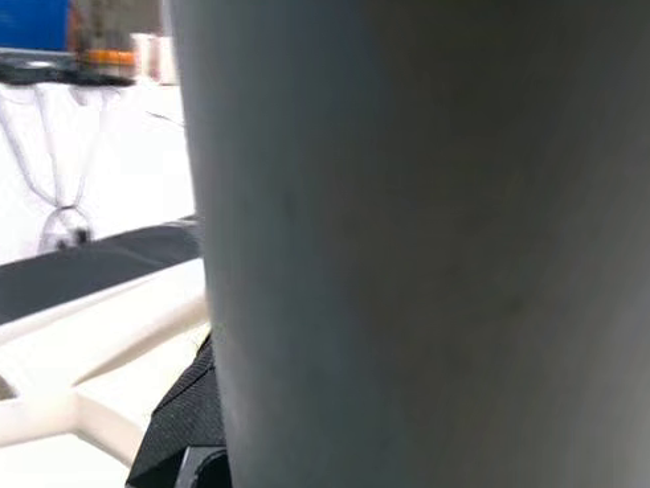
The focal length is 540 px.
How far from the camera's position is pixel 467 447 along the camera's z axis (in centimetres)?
5.1

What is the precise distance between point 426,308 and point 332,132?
0.66 inches

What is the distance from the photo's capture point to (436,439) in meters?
0.051

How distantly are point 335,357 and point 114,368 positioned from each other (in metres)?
0.411

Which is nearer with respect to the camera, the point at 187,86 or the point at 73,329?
the point at 187,86

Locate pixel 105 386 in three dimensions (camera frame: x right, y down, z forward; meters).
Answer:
(-0.160, 0.104, 0.396)

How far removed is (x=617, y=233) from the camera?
0.043 m

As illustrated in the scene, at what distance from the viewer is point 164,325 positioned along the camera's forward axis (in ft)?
1.518

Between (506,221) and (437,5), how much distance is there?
0.056ft

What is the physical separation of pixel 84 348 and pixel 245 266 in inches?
15.54

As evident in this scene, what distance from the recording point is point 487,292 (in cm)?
4.5

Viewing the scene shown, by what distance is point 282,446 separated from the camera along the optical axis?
5.7 centimetres

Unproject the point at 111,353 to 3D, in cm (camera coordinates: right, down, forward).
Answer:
(-16.3, 8.4, 41.6)

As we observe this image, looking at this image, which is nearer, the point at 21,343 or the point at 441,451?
the point at 441,451

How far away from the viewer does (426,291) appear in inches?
1.78

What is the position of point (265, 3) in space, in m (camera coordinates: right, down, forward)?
(-0.004, -0.018, 0.040)

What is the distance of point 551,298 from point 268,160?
0.026m

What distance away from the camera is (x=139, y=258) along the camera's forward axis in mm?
682

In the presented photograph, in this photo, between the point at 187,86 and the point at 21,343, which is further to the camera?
the point at 21,343

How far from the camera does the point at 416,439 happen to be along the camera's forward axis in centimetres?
5.1
